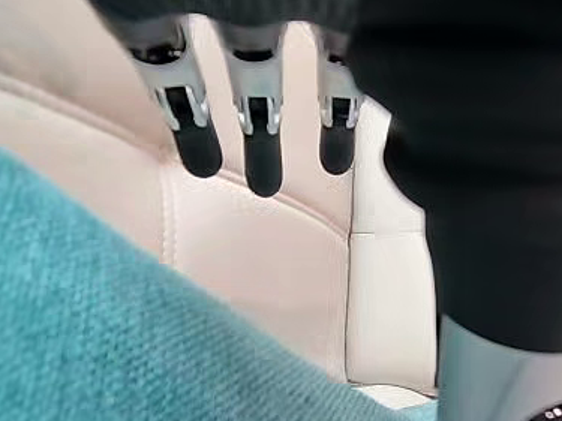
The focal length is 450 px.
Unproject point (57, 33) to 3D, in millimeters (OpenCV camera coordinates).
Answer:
(-109, -85, 255)

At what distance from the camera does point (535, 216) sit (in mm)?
60

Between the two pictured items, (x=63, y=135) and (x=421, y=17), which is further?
(x=63, y=135)

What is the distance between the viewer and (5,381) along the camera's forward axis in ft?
0.338

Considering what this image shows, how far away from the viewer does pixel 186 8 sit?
0.092 meters

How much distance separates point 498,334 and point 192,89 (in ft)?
0.403

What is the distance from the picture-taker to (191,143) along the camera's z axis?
17.5 centimetres

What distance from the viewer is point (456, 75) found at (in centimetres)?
6.2

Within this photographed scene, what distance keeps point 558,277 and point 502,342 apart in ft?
0.047

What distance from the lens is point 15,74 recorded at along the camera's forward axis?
0.237 m

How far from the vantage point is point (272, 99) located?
0.164 meters

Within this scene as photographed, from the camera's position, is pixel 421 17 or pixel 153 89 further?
pixel 153 89

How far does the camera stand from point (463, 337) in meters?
0.074

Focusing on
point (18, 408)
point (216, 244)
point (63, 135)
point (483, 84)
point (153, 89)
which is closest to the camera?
point (483, 84)

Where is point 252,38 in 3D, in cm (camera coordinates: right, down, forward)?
(-0.7, -4.7, 13.5)

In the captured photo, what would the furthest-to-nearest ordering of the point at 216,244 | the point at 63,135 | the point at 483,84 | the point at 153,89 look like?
the point at 216,244, the point at 63,135, the point at 153,89, the point at 483,84

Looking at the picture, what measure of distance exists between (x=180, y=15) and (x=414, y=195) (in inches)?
2.48

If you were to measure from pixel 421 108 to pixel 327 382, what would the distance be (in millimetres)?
71

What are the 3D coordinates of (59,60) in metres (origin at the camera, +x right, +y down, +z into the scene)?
(-0.109, -0.072, 0.255)

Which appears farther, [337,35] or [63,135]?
[63,135]

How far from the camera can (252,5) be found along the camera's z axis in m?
0.088
